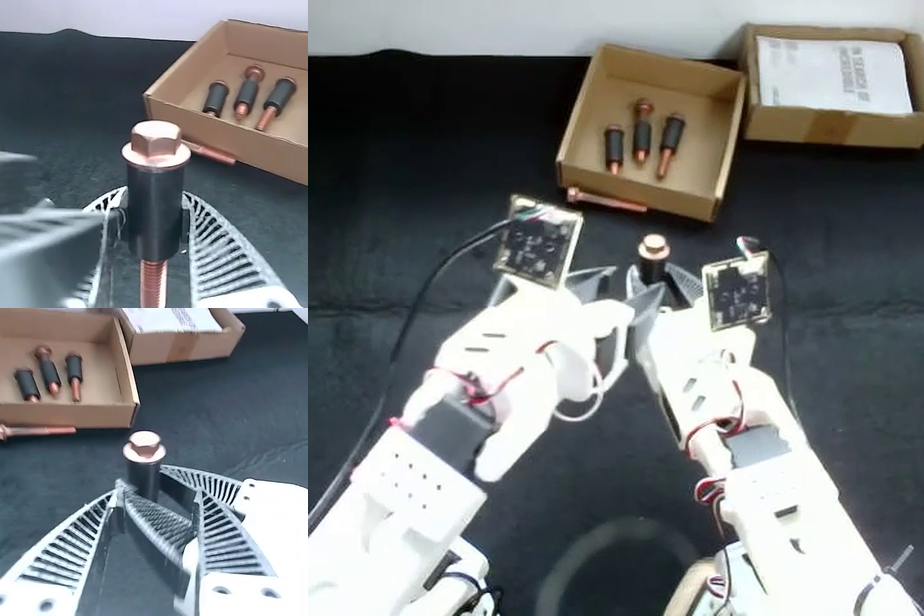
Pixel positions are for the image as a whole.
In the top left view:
How far away does the copper bolt @ (156,142) sit from the point where this was shot? Use meters.
Answer:
Approximately 0.10 meters.
Give me the difference in range between the surface at (139,82) and the black sleeve @ (156,194), the first being farther. Use meters.
Answer:
Approximately 0.30 meters.
Report the depth value at the surface at (260,239). Use meters.
Answer:
Approximately 0.24 meters.
